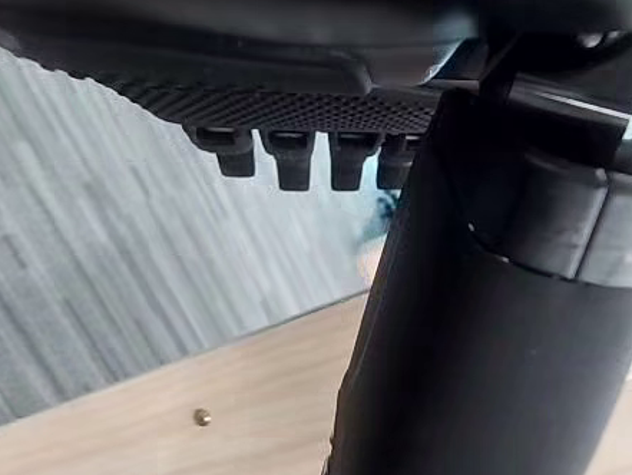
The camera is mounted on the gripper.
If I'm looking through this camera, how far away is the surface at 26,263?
approximately 101.4 centimeters
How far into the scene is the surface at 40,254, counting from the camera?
approximately 102.8 centimeters
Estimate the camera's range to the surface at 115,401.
approximately 22.2 centimeters
